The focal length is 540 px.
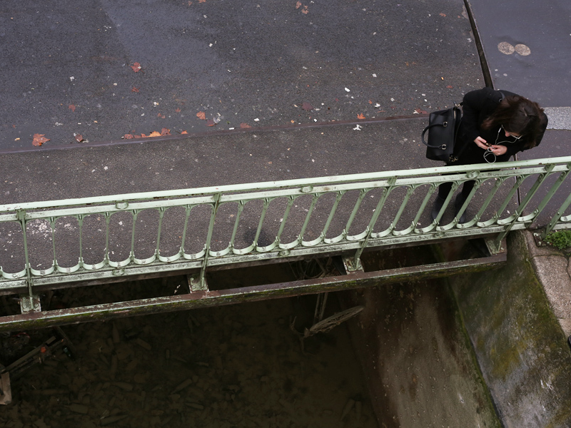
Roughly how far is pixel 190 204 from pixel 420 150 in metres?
3.31

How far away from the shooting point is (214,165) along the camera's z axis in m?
6.07

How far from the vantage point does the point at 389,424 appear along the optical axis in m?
8.60

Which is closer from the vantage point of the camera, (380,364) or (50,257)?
(50,257)

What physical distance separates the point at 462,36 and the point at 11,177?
623 cm

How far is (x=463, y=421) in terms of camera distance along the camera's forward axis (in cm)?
691

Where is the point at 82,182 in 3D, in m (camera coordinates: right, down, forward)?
(-2.17, -0.34, 5.75)

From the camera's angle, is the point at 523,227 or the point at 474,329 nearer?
the point at 523,227

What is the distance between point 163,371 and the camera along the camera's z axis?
885 cm

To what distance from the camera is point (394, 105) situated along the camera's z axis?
6.96 meters

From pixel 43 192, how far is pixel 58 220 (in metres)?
0.42

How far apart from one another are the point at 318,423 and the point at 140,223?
5.13m

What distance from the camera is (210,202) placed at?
14.3 ft

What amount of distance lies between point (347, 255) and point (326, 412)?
4.24 metres

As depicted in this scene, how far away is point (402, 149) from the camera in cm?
649

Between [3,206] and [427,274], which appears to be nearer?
[3,206]

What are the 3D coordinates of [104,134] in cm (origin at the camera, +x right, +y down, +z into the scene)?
(-208, -92, 620)

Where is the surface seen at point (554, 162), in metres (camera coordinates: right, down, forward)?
(2.40, -0.46, 4.90)

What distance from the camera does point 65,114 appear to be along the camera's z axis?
6305mm

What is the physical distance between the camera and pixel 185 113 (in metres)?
6.52

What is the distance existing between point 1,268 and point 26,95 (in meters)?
2.76

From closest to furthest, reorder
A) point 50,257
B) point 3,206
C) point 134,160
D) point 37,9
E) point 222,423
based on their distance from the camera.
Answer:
1. point 3,206
2. point 50,257
3. point 134,160
4. point 37,9
5. point 222,423

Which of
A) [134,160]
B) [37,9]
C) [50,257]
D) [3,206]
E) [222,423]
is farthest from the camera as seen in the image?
[222,423]
